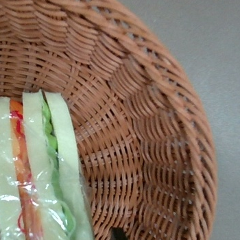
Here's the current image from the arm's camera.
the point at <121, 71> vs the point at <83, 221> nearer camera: the point at <83, 221>
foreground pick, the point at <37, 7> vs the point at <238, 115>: the point at <37, 7>
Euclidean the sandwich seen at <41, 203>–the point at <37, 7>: 11.1 cm
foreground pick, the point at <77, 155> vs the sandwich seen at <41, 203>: the sandwich seen at <41, 203>
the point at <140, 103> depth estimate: 18.5 cm
